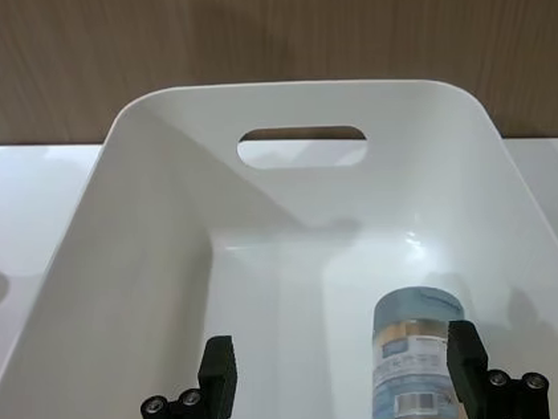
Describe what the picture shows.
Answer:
Two black gripper fingers reach over a white bin with a handle cutout, which holds a light blue cylindrical container with a label and a barcode.
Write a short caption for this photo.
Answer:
A pale blue cylindrical container rests inside a white bin.
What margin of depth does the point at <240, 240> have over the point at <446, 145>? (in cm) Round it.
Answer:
6 cm
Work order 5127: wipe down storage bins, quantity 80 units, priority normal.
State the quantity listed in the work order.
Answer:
The work order lists a quantity of 80 units.
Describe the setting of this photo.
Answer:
The scene is a white surface in front of a brown wood-grain panel.
